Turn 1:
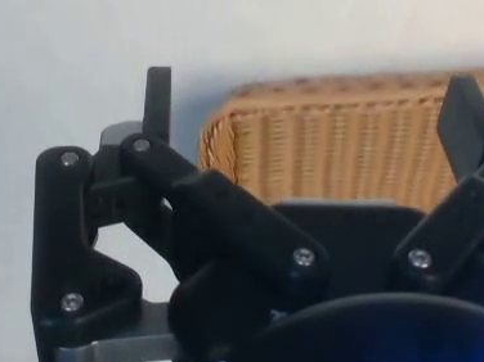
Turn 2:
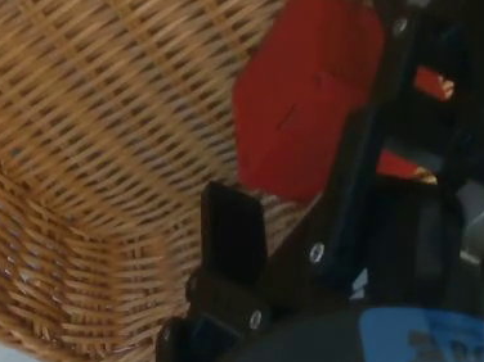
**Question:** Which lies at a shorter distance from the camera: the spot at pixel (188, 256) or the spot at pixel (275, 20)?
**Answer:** the spot at pixel (275, 20)

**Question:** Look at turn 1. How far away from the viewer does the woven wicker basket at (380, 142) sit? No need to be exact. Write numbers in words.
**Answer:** twenty-six inches

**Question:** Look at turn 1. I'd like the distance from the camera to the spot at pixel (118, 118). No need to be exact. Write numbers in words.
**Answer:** twenty-five inches

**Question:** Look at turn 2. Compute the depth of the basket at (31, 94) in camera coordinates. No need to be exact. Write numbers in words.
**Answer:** eleven inches

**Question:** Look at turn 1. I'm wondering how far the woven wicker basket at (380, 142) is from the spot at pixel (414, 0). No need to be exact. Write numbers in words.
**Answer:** five inches

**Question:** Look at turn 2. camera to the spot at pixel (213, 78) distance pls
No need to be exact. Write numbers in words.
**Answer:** eleven inches

